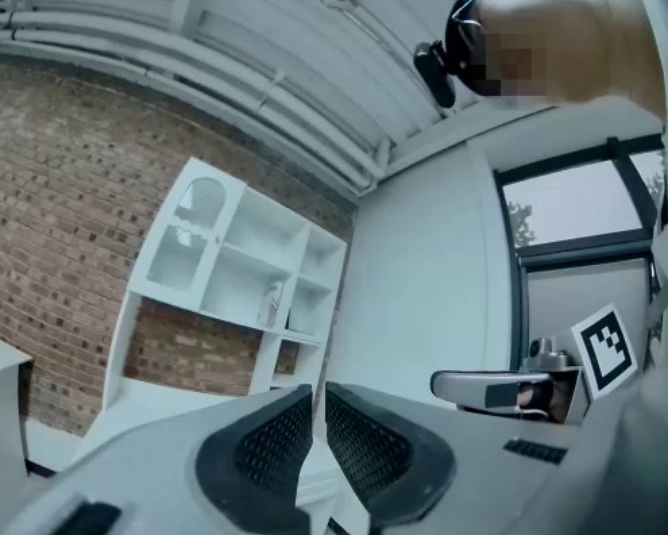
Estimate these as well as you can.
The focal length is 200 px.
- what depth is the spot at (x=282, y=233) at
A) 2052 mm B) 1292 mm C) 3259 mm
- B
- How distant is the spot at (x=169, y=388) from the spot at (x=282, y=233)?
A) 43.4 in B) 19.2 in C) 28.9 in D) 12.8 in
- A
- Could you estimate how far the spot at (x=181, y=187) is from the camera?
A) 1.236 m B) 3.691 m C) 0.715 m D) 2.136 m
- C
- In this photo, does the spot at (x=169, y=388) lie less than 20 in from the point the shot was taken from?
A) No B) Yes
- A
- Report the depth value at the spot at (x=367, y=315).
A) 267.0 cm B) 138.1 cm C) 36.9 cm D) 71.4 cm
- B
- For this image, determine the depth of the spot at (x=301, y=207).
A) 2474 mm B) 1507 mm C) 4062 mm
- B
